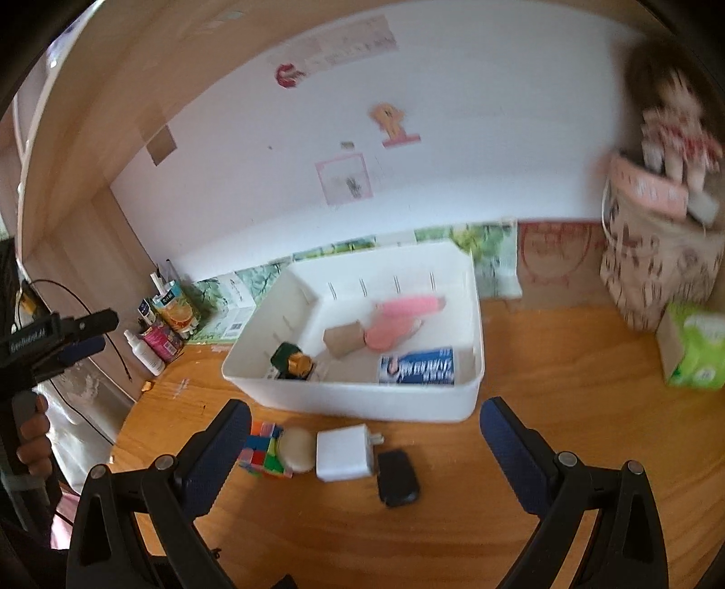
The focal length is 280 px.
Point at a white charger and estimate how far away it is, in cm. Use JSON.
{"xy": [343, 454], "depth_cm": 26.0}
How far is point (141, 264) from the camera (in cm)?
51.5
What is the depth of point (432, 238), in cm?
39.5
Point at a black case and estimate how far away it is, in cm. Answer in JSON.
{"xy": [397, 477], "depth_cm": 23.4}
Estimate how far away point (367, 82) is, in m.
0.253
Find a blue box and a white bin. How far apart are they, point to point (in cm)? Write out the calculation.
Blue box: at (418, 366), depth ≈ 28.1 cm
White bin: at (362, 401), depth ≈ 27.3 cm
Difference across the image ≈ 6.6 cm
Depth difference = 28.1 − 27.3 = 0.8 cm
Total distance = √(difference across the image² + depth difference²) = √(6.6² + 0.8²) = 6.6 cm
